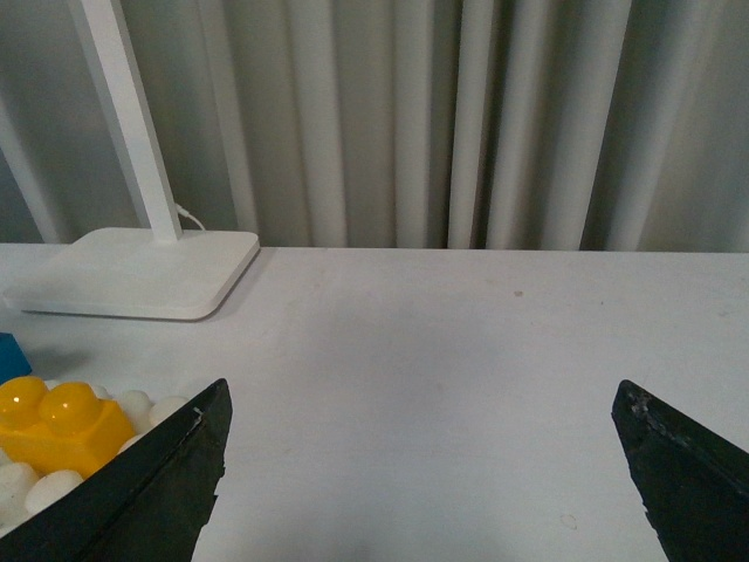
**vertical distance from gripper axis to the yellow block at 61,427 (end-effector frame)? In cm, please. Reply in plain English.**
Relative to where the jaws point in the wrist view, the yellow block at 61,427 is 11 cm down.

**I need the approach-axis distance from the fingertips to the yellow block at 61,427. In cm, please. Reply in plain English.**
Measured along the approach axis, the fingertips are short of the yellow block at 61,427 by 9 cm.

**Horizontal alignment with the yellow block at 61,427 requires moving which way, left or right? Reply in plain English.**
To line up with the yellow block at 61,427, the gripper must shift left.

